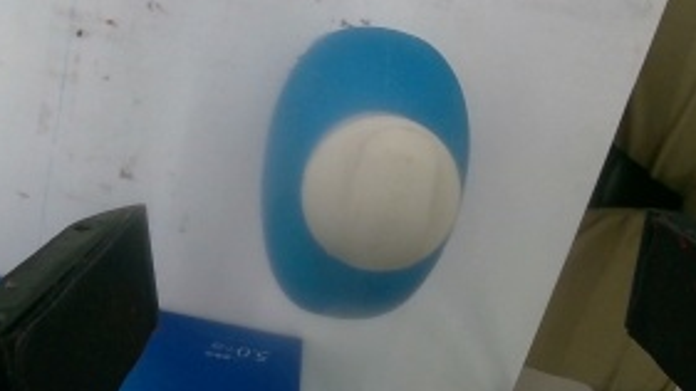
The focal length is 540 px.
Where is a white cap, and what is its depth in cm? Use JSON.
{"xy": [382, 191], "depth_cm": 9.9}
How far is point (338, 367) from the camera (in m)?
0.328
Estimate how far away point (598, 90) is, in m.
0.293
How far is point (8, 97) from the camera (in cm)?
28.1
